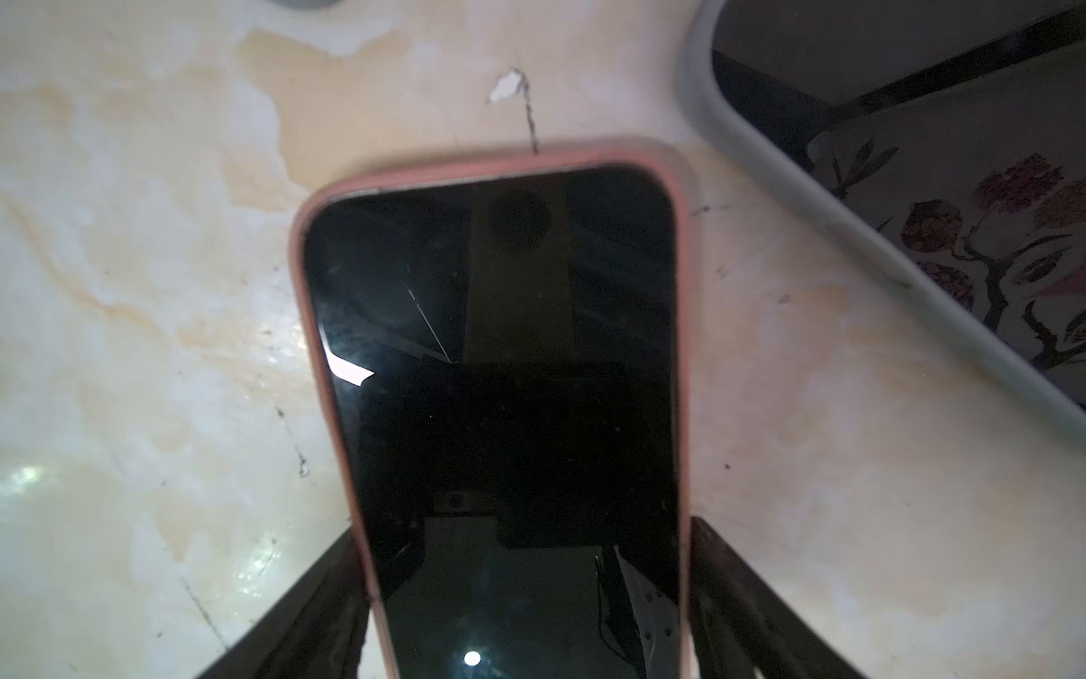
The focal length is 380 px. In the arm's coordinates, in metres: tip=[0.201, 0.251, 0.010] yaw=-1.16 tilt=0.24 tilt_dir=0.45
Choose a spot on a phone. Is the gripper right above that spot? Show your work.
Phone: pixel (548, 583)
Going straight down, the gripper lands at: (523, 539)
Offset right in the image ≈ 0.006 m
Offset up in the image ≈ -0.003 m
Image right, in the arm's axes = (cos(yaw), sin(yaw)) = (cos(-1.16), sin(-1.16)) = (0.399, -0.917)
Image up, in the arm's axes = (-sin(yaw), cos(yaw)) = (0.917, 0.399)
Move = offset right × image right + offset up × image up = 0.006 × (0.399, -0.917) + (-0.003) × (0.917, 0.399) = (0.000, -0.007) m
New position = tip + move = (0.201, 0.251) + (0.000, -0.007) = (0.201, 0.244) m
Distance to move = √(0.000² + (-0.007)²) = 0.007 m
Lined up (within 0.02 m)? 0.007 < 0.02, so yes
